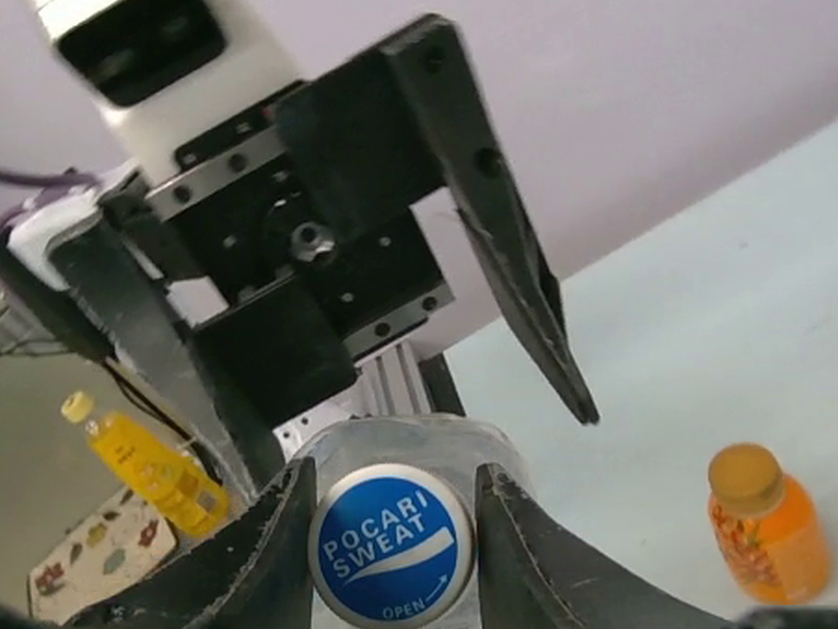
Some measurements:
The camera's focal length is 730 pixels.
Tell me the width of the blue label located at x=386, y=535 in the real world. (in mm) It's about 24 mm across.
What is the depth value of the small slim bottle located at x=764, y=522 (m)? I'd say 0.426 m.
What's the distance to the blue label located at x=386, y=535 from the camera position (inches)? 5.0 in or so.
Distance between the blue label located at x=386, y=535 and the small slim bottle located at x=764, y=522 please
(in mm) Around 374 mm.
